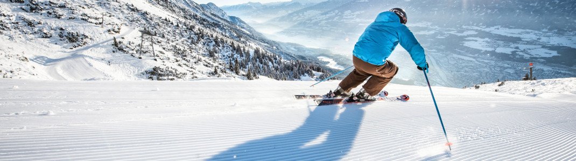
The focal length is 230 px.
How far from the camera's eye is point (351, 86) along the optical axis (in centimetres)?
477

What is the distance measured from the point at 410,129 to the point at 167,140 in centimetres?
311

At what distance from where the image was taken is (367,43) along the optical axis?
3955 millimetres

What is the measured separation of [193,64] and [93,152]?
34045mm

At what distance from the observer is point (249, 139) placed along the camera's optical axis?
2543 mm

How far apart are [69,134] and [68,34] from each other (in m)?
35.6

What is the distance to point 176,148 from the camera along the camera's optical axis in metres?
2.23

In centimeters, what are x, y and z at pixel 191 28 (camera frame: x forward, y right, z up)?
(6231, -2634, 1424)

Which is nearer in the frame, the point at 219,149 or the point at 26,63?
the point at 219,149

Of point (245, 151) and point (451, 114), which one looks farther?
point (451, 114)

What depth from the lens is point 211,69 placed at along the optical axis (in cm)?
3378

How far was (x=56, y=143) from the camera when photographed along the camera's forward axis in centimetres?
213

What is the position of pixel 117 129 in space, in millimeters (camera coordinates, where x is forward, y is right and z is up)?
(2498, -1879, -541)

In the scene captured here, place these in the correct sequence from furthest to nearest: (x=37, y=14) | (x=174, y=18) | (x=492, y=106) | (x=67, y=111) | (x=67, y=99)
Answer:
(x=174, y=18)
(x=37, y=14)
(x=492, y=106)
(x=67, y=99)
(x=67, y=111)

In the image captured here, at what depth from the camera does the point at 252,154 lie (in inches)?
89.5

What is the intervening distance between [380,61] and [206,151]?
10.2 feet

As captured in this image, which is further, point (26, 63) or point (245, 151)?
point (26, 63)

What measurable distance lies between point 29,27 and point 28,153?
121ft

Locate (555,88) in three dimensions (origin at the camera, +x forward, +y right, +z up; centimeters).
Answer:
(981, 1154, -36)

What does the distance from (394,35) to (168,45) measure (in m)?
43.6

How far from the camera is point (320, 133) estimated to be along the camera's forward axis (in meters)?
2.89

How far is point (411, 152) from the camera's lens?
253 cm

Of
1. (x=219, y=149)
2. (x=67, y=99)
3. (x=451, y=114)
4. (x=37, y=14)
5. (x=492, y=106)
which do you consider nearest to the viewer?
(x=219, y=149)
